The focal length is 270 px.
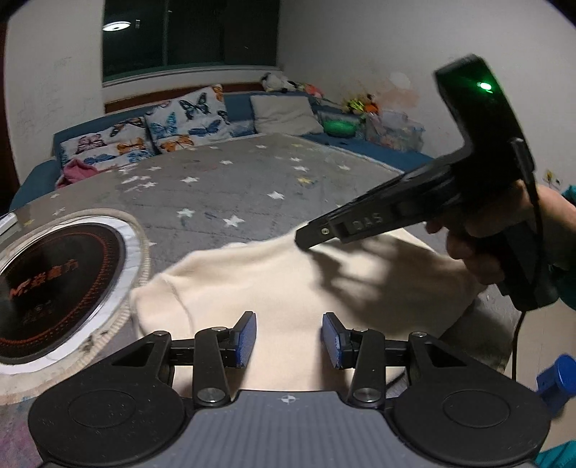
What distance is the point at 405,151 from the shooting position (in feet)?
6.015

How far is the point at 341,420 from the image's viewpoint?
0.052 metres

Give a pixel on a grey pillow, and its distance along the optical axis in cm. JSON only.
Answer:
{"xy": [288, 115], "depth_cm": 207.5}

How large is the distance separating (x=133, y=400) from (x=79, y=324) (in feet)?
0.635

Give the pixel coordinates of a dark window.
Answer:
(190, 36)

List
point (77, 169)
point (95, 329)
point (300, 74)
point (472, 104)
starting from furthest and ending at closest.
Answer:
point (300, 74) > point (77, 169) > point (95, 329) > point (472, 104)

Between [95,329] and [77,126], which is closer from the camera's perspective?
[95,329]

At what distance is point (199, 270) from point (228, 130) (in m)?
1.937

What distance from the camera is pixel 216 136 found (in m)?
1.769

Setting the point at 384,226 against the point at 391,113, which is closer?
the point at 384,226

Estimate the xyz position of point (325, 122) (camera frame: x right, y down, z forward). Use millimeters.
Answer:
(314, -1138, 2120)

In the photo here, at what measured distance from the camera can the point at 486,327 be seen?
0.187m

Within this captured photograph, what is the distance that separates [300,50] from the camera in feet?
7.739

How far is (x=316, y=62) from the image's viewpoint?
2294 mm

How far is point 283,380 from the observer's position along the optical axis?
0.455 feet

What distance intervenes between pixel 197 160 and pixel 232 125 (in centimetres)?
168.2

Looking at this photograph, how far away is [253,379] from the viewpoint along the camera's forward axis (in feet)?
0.456

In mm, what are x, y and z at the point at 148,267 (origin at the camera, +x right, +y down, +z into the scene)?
(-140, 15, 238)

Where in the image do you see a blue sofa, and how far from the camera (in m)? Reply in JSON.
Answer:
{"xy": [367, 147], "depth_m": 1.809}

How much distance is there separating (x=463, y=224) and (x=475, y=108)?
7.5cm

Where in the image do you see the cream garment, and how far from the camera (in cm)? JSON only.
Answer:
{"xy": [273, 284], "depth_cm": 19.3}
